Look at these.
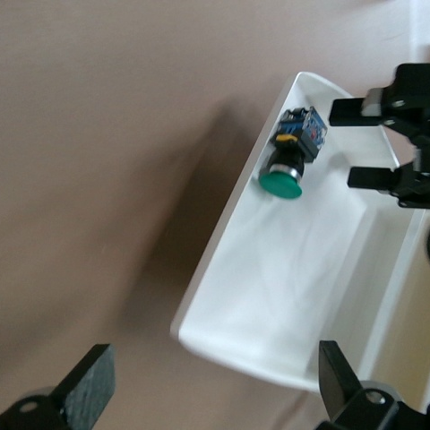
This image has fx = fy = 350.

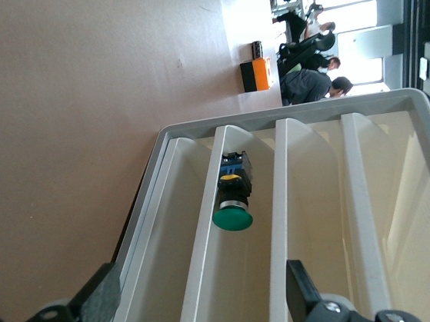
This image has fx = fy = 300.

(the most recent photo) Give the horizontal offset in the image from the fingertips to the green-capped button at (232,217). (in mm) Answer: About 19 millimeters right.
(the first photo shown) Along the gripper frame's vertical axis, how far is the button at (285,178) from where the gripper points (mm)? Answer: Just 84 millimeters up.
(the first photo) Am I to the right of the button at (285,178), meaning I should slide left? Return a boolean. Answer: False
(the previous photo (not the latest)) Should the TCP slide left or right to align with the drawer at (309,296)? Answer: It's right for the drawer at (309,296).
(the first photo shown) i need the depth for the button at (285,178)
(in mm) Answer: Roughly 290 millimeters from the viewpoint.
